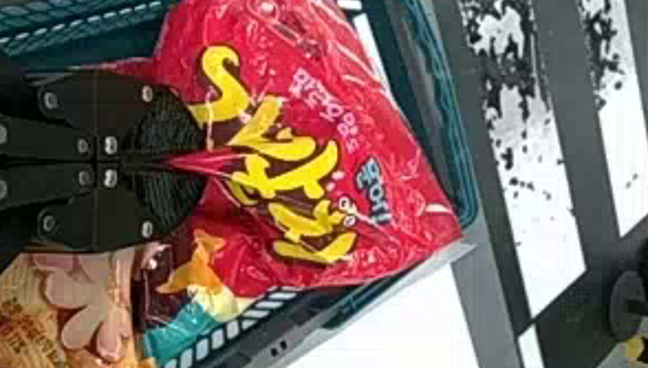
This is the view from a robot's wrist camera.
the spot at pixel <514, 34> depth estimate - 5.6 feet.
camera-to-spot at pixel <538, 60> distance - 5.8 feet.
the spot at pixel <444, 269> vs the spot at pixel <545, 137> farther - The spot at pixel <545, 137>.
